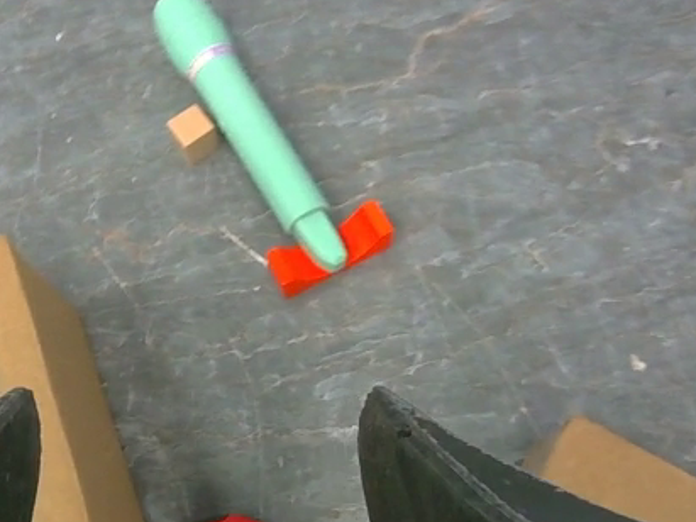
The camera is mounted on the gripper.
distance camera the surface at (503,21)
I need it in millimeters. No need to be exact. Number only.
558
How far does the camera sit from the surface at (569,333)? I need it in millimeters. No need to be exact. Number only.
464
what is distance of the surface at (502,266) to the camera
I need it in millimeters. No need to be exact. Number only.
481
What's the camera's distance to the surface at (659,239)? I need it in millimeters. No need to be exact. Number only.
490
